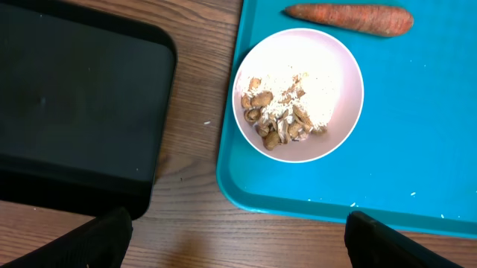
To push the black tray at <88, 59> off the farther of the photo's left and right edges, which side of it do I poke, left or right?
left
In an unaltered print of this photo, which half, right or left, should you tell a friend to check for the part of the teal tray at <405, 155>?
right
